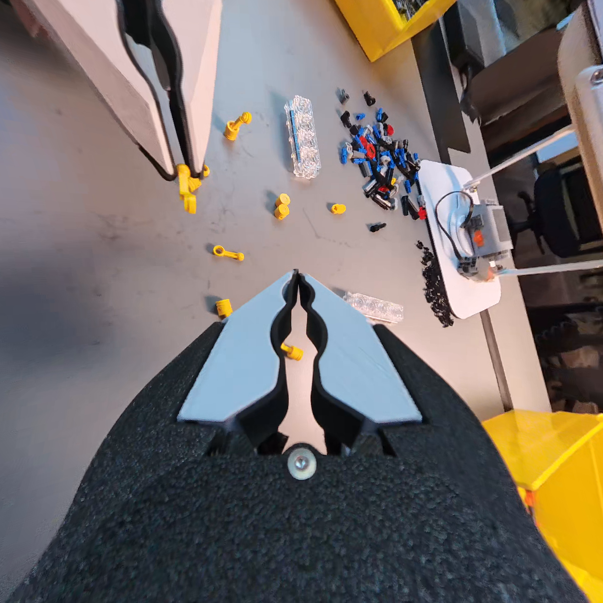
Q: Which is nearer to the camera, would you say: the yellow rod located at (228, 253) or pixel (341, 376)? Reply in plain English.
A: I'd say pixel (341, 376).
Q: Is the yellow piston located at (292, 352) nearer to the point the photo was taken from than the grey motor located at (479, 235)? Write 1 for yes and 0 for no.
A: 1
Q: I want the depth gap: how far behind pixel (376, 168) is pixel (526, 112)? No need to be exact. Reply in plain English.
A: About 1554 mm further away.
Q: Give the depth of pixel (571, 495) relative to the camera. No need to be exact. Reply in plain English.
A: 343 mm or so.
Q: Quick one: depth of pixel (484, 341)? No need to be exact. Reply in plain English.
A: It's roughly 380 mm from the lens.
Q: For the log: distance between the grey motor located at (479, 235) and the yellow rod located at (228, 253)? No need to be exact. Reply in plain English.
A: It's about 355 mm.
